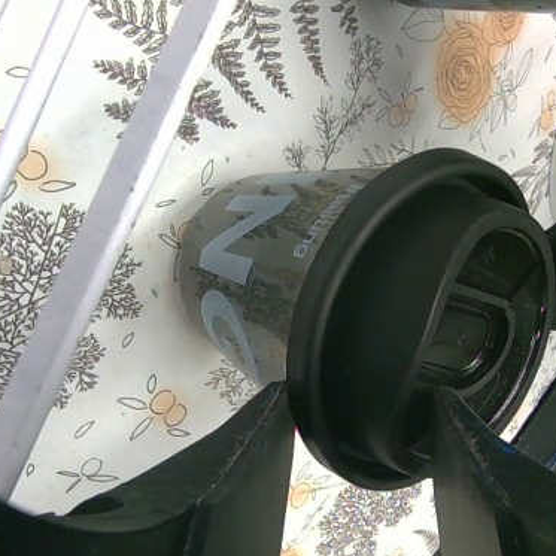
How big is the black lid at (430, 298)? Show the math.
Real span ≈ 8.5 cm
Edge pixels: (355, 482), (487, 163)
Apparent span = √((487 − 355)² + (482 − 163)²) = 345 px
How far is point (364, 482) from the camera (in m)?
0.147
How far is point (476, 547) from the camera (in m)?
0.078
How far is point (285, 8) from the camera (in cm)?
20.0
